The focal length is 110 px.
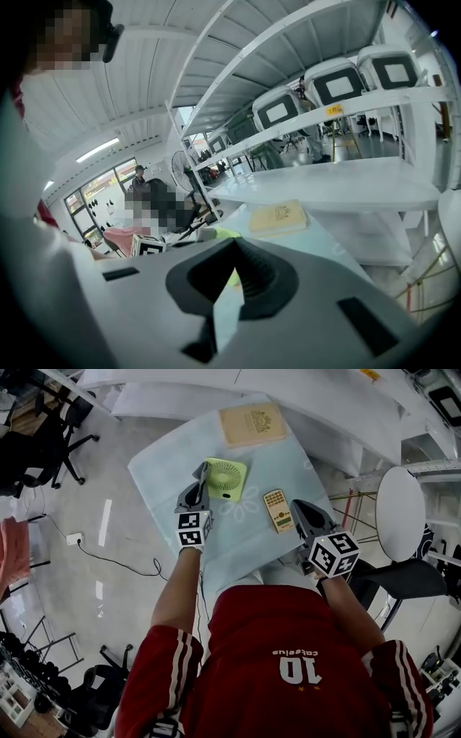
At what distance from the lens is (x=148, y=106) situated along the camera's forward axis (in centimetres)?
183.4

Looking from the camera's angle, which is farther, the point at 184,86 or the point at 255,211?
the point at 184,86

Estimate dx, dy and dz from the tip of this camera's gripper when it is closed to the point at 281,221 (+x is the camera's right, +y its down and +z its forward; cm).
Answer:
(18.0, 9.2, 26.4)

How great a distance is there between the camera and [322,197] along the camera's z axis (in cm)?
46.1

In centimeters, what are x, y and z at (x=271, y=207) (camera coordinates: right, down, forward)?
(17.1, 11.8, 47.7)

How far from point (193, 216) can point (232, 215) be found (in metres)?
0.582

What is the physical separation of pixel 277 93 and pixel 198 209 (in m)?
1.772

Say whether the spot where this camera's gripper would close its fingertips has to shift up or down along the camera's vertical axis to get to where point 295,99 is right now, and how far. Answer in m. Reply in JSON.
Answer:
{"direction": "up", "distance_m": 0.525}

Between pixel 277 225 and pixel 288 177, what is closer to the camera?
pixel 277 225

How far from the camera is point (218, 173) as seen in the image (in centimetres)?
455.2

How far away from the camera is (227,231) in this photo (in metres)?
0.314

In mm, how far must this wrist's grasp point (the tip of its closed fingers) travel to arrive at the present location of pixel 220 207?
2458

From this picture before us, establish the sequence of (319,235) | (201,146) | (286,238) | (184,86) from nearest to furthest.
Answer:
1. (319,235)
2. (286,238)
3. (184,86)
4. (201,146)

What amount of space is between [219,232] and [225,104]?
1.051 meters

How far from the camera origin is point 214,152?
3.741 feet

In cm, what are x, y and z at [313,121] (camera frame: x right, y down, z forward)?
(30.1, -23.2, 32.7)

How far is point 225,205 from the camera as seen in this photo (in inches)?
97.08

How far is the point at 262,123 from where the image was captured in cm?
65.3

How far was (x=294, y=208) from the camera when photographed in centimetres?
40.1

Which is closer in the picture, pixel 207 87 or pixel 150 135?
pixel 207 87

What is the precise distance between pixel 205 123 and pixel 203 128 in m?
0.118

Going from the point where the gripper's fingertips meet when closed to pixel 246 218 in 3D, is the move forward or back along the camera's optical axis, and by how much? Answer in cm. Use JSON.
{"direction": "forward", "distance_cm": 44.1}

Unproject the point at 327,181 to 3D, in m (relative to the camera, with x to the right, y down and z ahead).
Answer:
(0.582, -0.002, 0.559)

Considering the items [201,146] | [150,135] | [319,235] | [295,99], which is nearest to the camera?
[319,235]

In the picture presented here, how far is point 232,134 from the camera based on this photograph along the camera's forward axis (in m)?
0.890

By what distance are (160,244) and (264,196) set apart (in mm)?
653

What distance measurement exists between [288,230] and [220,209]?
2.150m
